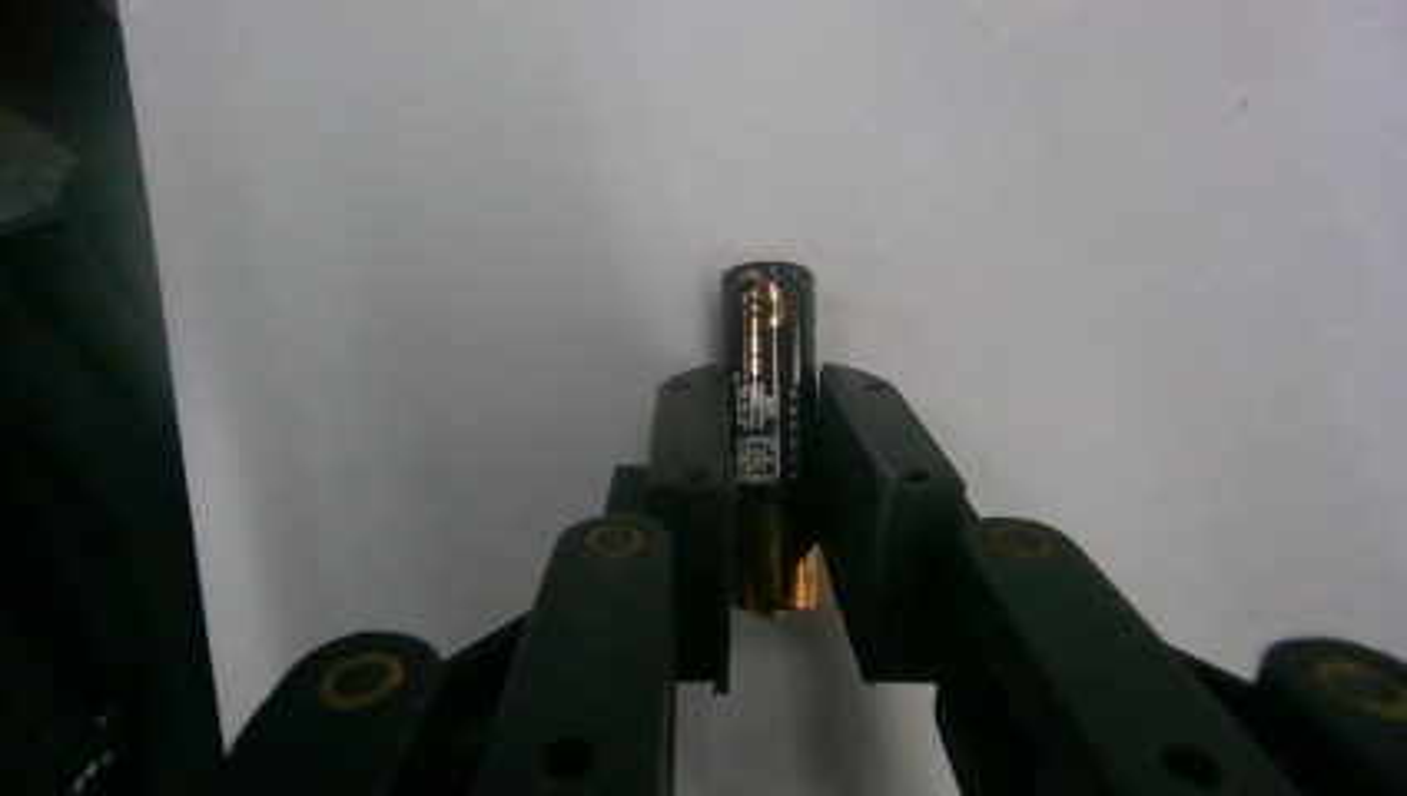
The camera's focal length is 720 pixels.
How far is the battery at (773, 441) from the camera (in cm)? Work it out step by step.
True size: about 4.5 cm
Endpoints: (767, 262), (780, 610)
Size in pixels = sqrt((780 - 767)^2 + (610 - 262)^2) = 348 px
Distance = focal length * true size / size in pixels = 720 * 4.5 / 348 = 9.3 cm
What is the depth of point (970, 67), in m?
0.119
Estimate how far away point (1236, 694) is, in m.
0.061
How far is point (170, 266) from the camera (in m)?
0.123
